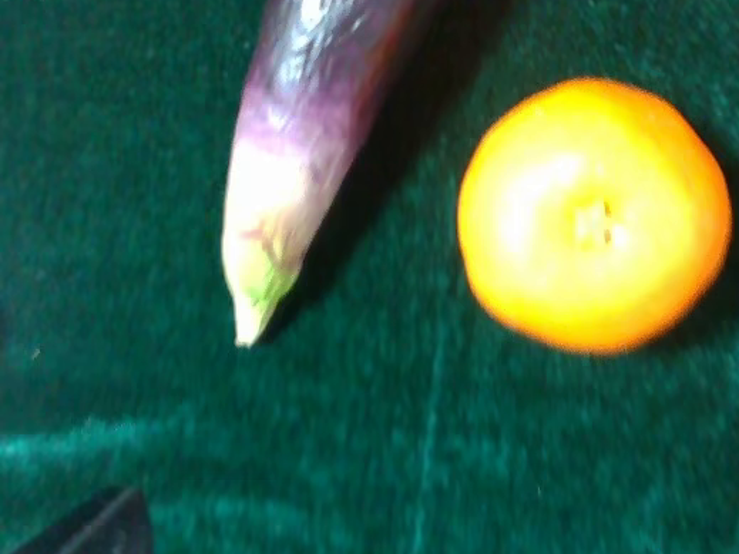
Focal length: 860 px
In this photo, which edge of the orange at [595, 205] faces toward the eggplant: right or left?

left

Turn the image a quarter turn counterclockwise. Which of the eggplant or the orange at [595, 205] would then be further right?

the orange

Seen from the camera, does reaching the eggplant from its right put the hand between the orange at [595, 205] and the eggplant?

yes

